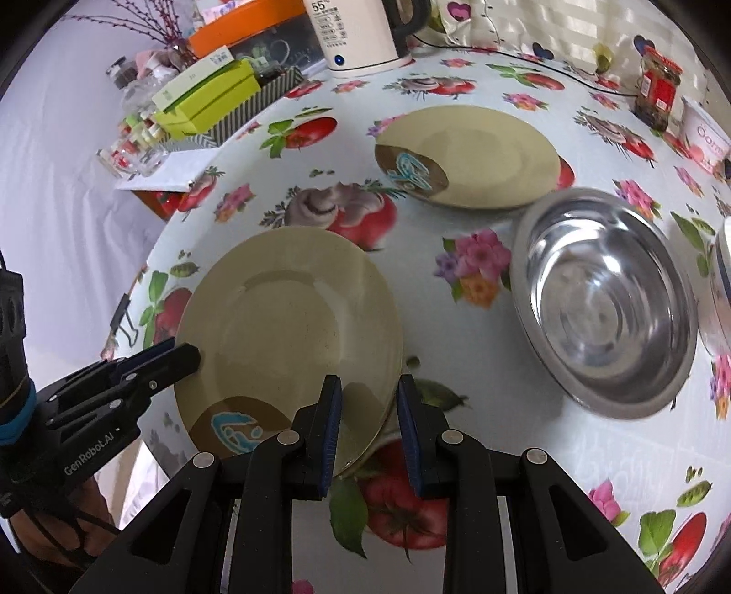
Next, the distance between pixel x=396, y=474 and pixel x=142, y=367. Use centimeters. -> It's about 15.0 centimeters.
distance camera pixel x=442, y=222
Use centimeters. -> 17.9 centimeters, roughly.
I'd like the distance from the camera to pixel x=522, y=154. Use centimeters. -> Roughly 17.4 centimeters.
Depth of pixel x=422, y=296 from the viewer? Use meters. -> 0.162 meters.
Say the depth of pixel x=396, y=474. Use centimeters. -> Approximately 12.7 centimeters.
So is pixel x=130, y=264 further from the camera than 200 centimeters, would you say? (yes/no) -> No.
